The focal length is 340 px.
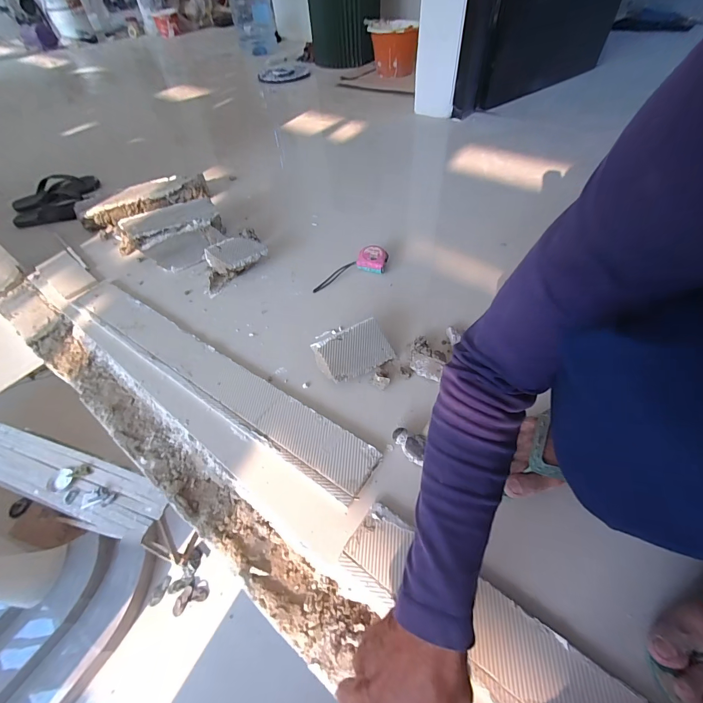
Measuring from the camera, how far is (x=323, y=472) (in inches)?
20.14

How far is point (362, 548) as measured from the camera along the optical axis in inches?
17.57

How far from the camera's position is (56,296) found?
0.820 metres

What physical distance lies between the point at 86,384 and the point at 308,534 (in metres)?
0.617

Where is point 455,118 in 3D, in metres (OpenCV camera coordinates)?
(0.407, -0.915, 1.343)

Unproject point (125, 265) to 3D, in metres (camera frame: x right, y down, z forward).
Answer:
(-0.581, -0.220, 0.878)

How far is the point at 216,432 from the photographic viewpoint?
0.573 meters

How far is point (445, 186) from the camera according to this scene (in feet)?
3.623

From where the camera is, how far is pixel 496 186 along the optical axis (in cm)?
107.7

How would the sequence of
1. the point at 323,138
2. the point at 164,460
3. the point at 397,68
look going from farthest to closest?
1. the point at 397,68
2. the point at 323,138
3. the point at 164,460

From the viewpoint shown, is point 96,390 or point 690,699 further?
point 96,390

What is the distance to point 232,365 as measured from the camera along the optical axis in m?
0.649

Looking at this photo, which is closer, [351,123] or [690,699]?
[690,699]

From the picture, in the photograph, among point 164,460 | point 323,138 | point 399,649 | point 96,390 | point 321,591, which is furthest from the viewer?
point 323,138

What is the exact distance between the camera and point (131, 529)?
7.368 ft

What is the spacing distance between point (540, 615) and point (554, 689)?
0.062 metres

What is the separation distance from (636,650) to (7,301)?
1.329 m

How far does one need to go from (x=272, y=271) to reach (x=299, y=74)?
1.674 metres

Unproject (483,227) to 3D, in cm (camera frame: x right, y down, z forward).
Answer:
(42.3, -39.6, 109.7)

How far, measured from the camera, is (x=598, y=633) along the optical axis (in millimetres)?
383

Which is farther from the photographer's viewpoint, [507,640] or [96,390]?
[96,390]

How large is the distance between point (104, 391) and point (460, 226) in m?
1.085

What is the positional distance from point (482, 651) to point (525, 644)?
0.160ft
